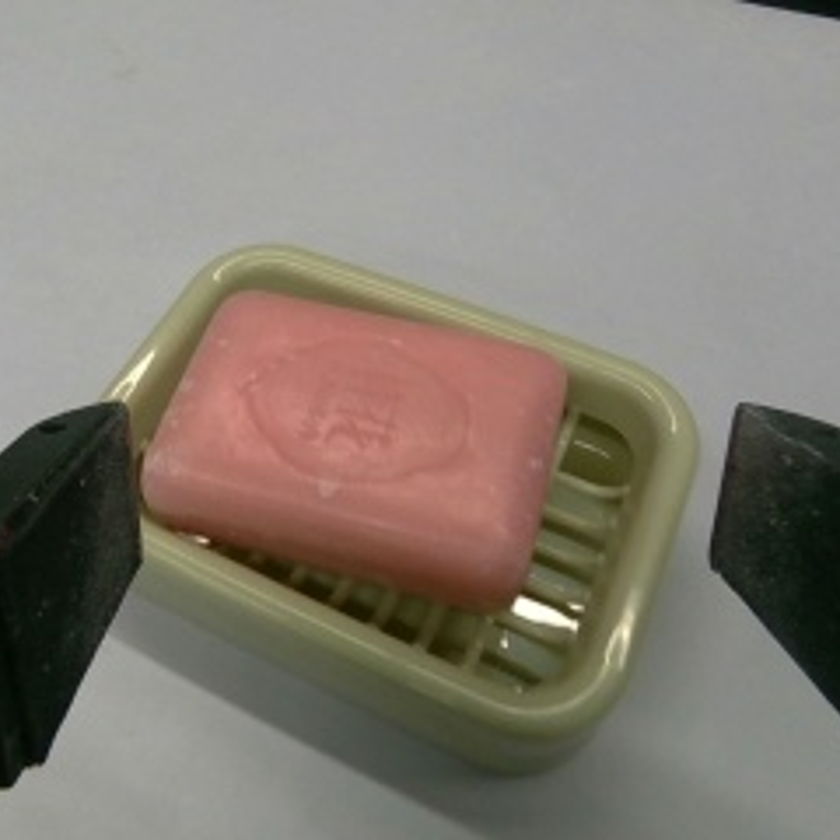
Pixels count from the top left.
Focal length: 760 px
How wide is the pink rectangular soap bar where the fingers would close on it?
~7.5cm
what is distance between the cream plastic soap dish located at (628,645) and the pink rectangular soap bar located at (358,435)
~6.2cm
